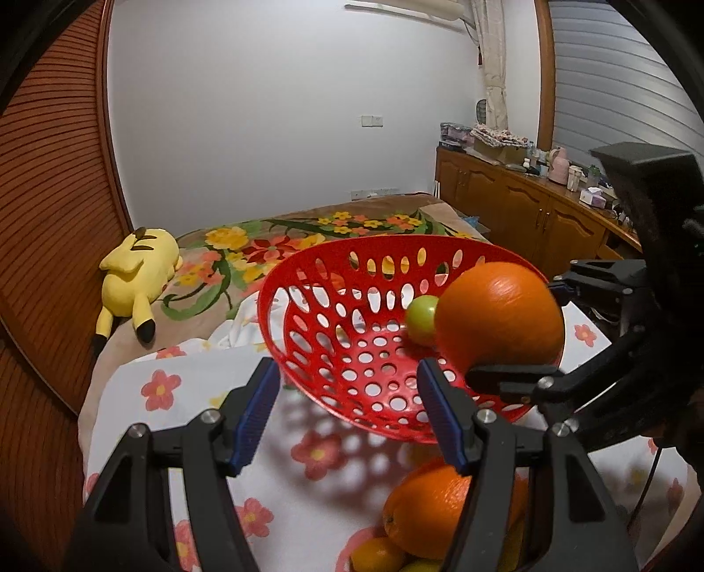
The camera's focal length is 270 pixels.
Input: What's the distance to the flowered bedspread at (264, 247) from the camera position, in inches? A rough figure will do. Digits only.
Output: 42
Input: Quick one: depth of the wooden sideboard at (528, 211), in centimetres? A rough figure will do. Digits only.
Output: 130
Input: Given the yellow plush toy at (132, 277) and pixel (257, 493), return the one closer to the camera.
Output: pixel (257, 493)
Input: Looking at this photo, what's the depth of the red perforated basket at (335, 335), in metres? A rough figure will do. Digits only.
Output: 0.27
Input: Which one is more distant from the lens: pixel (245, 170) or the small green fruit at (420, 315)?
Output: pixel (245, 170)
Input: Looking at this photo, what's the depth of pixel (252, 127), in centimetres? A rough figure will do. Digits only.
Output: 154
